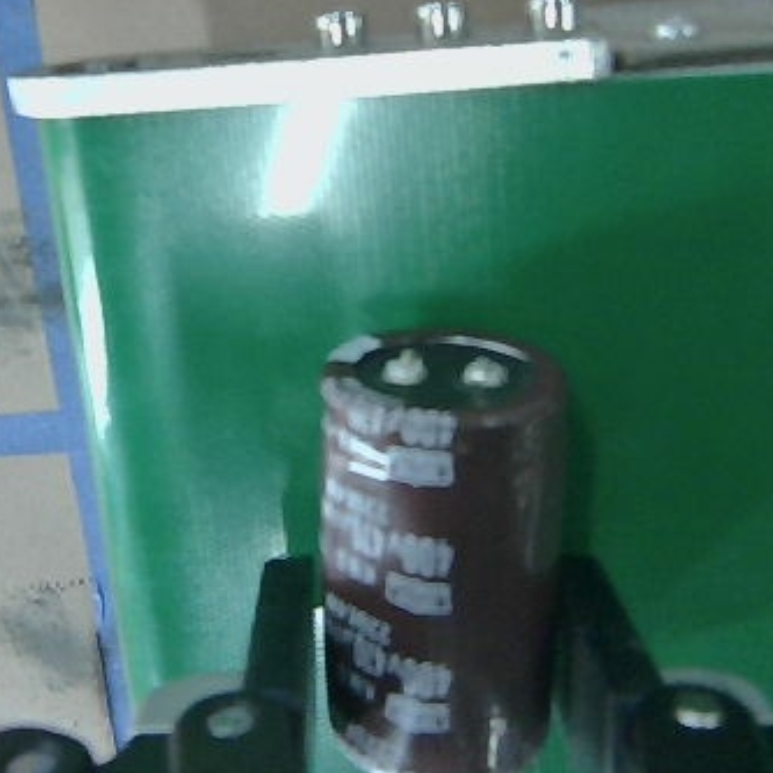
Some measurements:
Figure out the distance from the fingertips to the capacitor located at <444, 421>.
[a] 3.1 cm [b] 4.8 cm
[b] 4.8 cm
